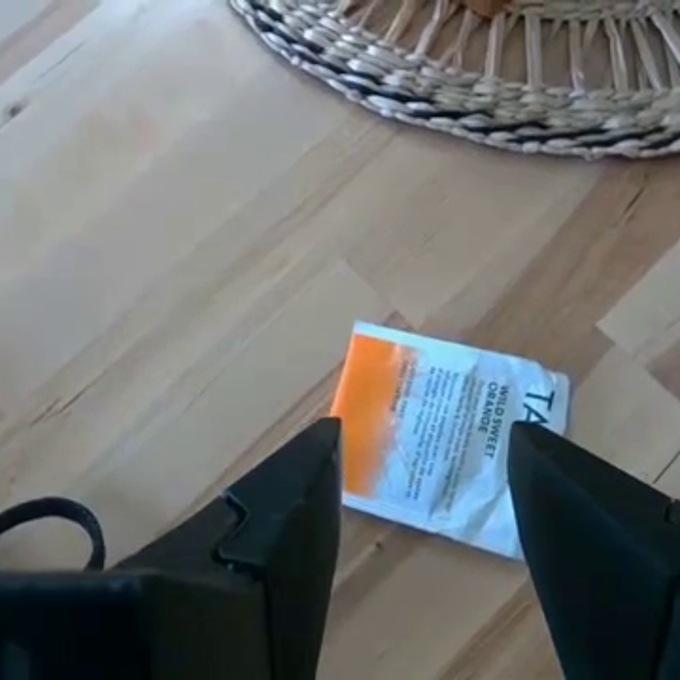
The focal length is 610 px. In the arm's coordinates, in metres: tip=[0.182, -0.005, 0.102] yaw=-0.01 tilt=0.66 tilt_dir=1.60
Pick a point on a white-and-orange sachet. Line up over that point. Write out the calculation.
White-and-orange sachet: pixel (442, 444)
Spot straight below the gripper: (422, 494)
Error right in the picture ≈ 0.007 m
Error up in the picture ≈ 0.016 m
Picture right, in the arm's axes = (cos(yaw), sin(yaw)) = (cos(-0.01), sin(-0.01)) = (1.000, -0.010)
Picture up, in the arm's axes = (-sin(yaw), cos(yaw)) = (0.010, 1.000)
Move = error right · picture right + error up · picture up = 0.007 · (1.000, -0.010) + 0.016 · (0.010, 1.000) = (0.007, 0.016) m
Target = tip + move = (0.182, -0.005) + (0.007, 0.016) = (0.189, 0.011) m
Length of the move = √(0.007² + 0.016²) = 0.017 m
Already lined up (within 0.02 m)? 0.017 < 0.02, so yes
